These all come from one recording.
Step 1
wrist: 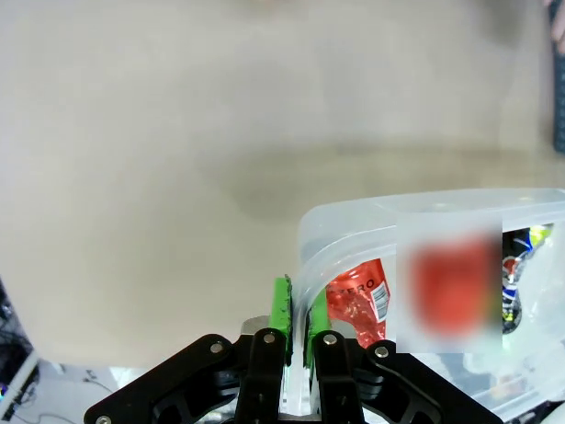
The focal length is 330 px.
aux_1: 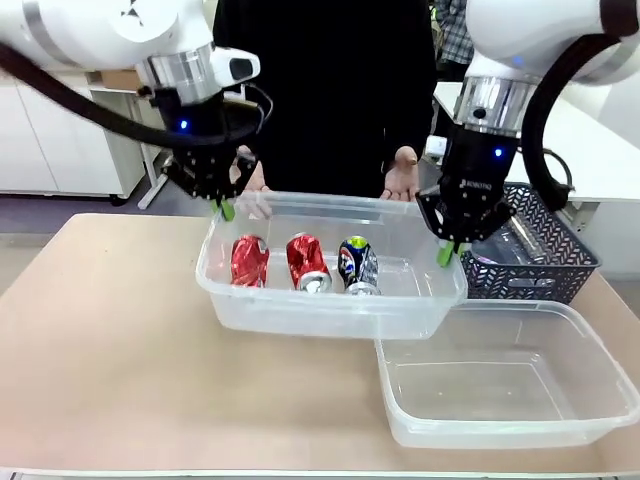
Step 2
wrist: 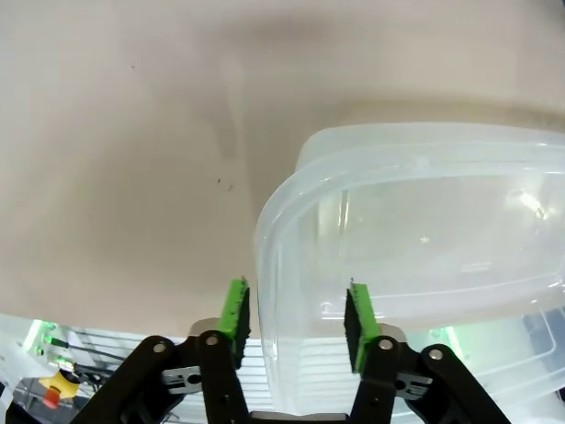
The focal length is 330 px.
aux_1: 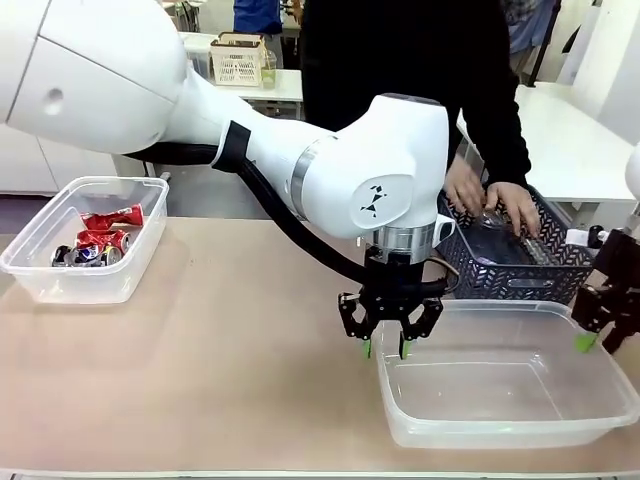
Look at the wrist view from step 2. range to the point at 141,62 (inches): 6.4
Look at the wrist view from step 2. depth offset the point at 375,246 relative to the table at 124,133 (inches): 1.7
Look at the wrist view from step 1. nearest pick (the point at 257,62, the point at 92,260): point at 257,62
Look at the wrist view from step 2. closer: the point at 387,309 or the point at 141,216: point at 141,216
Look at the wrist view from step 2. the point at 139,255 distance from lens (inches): 9.2
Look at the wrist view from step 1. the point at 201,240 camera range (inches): 15.1
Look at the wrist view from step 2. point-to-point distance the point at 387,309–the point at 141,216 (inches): 8.1
